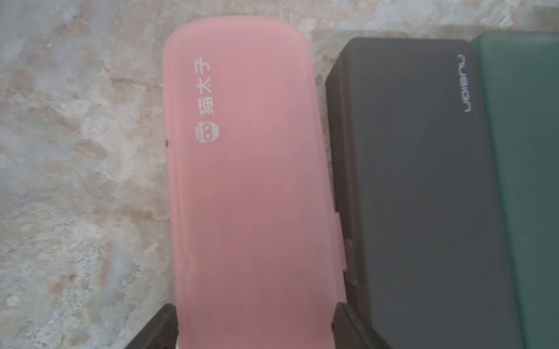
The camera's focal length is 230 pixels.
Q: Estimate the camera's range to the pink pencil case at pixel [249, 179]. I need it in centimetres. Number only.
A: 10.0
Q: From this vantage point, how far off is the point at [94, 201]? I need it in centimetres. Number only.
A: 10.4
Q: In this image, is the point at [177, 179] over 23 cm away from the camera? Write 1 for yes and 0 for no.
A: 0
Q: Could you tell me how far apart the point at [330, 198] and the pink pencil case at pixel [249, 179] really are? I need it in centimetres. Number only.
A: 3.8
